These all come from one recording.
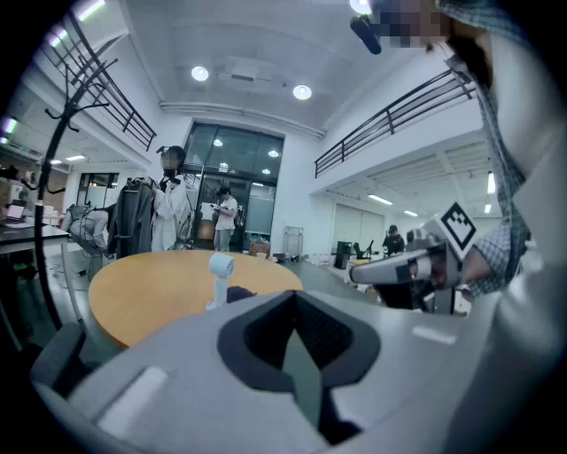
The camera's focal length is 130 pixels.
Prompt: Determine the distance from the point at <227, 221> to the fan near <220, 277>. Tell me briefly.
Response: Around 2.22 m, point to point.

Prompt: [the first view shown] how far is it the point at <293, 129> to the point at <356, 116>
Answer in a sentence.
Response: They're about 2.14 m apart.

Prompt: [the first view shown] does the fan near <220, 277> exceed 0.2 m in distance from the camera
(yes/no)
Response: yes

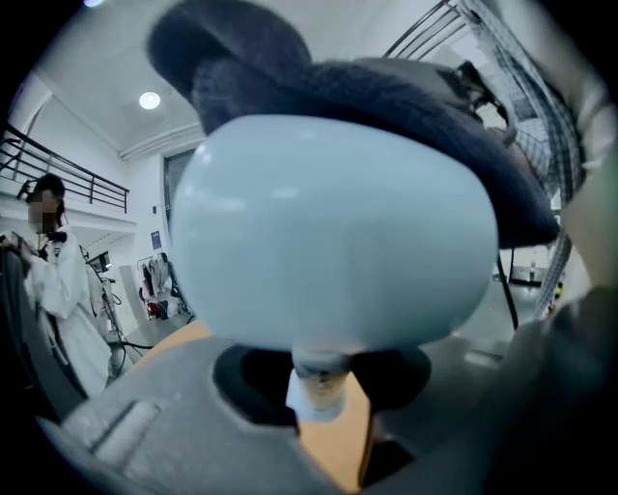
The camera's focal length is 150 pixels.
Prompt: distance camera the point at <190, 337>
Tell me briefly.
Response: About 0.38 m.

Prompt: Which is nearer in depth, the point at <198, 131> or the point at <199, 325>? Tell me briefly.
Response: The point at <199, 325>.

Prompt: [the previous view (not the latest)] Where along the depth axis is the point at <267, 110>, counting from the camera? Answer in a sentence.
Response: I'd say 3.27 m.

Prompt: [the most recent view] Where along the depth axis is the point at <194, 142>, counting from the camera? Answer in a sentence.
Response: I'd say 2.71 m.

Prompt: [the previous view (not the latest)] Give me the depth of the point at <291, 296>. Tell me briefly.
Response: About 0.09 m.

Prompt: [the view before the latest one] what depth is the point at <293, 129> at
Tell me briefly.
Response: 3.94 m or so.

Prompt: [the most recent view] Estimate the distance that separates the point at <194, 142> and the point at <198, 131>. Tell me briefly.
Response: Looks like 0.30 m.

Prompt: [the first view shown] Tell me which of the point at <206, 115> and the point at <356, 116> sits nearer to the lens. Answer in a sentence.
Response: The nearer one is the point at <356, 116>.

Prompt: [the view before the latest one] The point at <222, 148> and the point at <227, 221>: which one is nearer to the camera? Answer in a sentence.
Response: The point at <227, 221> is in front.

